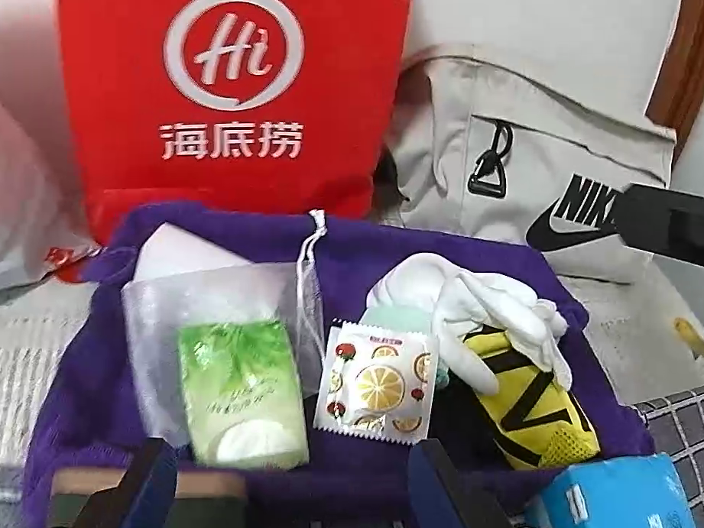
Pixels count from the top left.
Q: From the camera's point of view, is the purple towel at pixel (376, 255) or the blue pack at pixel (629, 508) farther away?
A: Depth comparison of the blue pack at pixel (629, 508) and the purple towel at pixel (376, 255): the farther is the purple towel.
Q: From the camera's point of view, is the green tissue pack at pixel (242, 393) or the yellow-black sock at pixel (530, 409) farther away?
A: Depth comparison of the yellow-black sock at pixel (530, 409) and the green tissue pack at pixel (242, 393): the farther is the yellow-black sock.
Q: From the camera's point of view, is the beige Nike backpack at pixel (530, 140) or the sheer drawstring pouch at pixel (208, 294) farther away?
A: Depth comparison of the sheer drawstring pouch at pixel (208, 294) and the beige Nike backpack at pixel (530, 140): the farther is the beige Nike backpack.
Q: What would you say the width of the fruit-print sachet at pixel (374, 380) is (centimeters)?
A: The span of the fruit-print sachet at pixel (374, 380) from edge to edge is 6.3 centimeters.
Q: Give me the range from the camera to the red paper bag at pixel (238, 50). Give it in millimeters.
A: The red paper bag at pixel (238, 50) lies at roughly 254 millimeters from the camera.
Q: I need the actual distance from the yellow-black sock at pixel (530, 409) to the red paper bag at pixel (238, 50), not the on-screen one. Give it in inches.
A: The Euclidean distance from the yellow-black sock at pixel (530, 409) to the red paper bag at pixel (238, 50) measures 11.2 inches.
